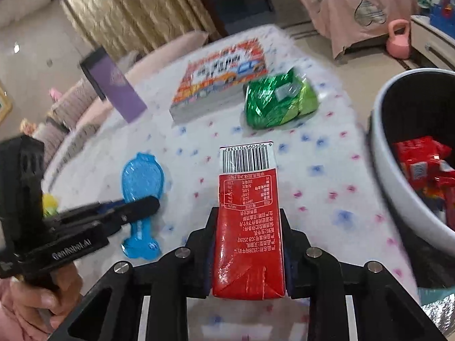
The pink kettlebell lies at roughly 85.6 cm from the camera.
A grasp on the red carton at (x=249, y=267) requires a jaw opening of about 2.8 cm.
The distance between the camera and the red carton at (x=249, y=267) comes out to 7.4 cm.
